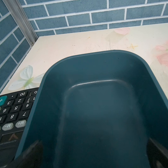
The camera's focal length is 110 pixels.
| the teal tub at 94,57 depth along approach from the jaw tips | 5.2 in |
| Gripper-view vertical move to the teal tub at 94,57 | up |
